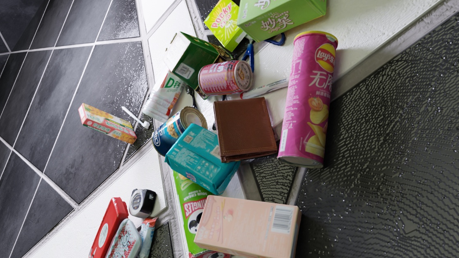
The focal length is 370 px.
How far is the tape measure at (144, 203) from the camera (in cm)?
87.4
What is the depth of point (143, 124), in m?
1.052
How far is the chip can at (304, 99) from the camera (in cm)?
59.8
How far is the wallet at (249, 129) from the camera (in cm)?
67.7
